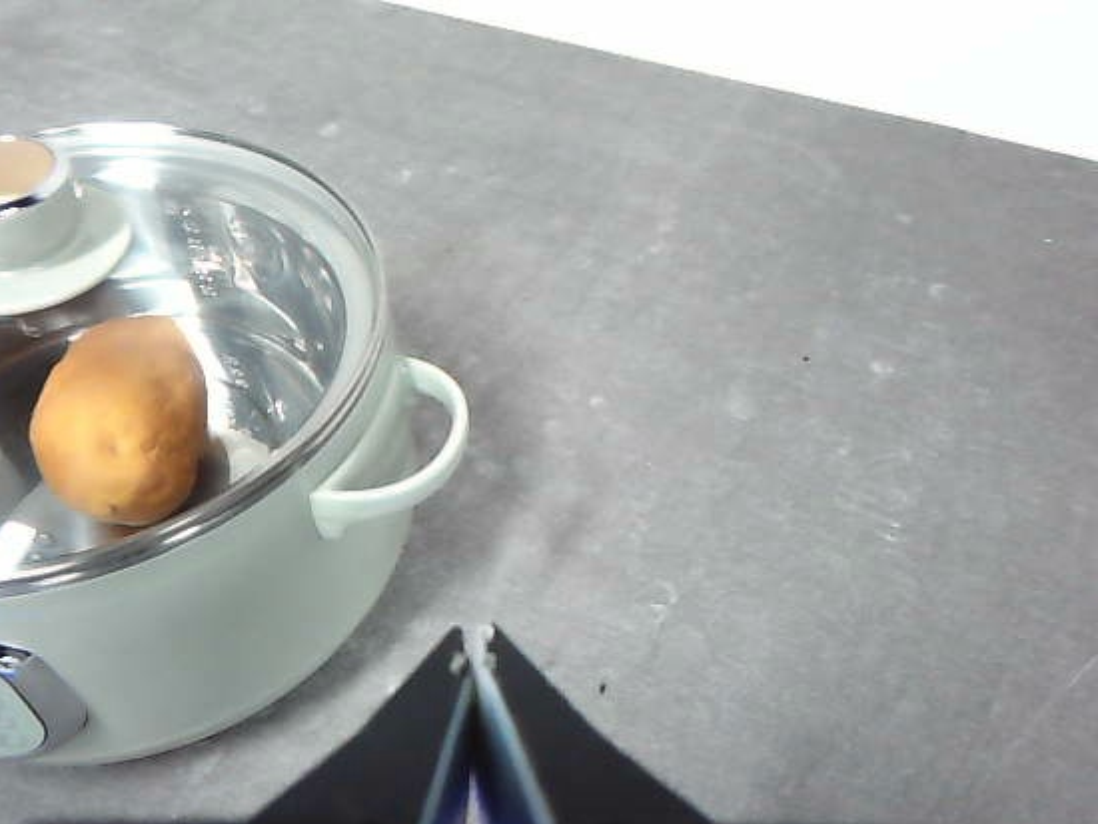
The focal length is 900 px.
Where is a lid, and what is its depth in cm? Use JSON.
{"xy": [244, 248], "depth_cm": 39.0}
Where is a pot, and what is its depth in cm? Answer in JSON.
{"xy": [4, 627], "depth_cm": 26.3}
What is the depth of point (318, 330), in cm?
38.9
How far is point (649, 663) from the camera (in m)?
0.39
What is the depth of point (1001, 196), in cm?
60.3
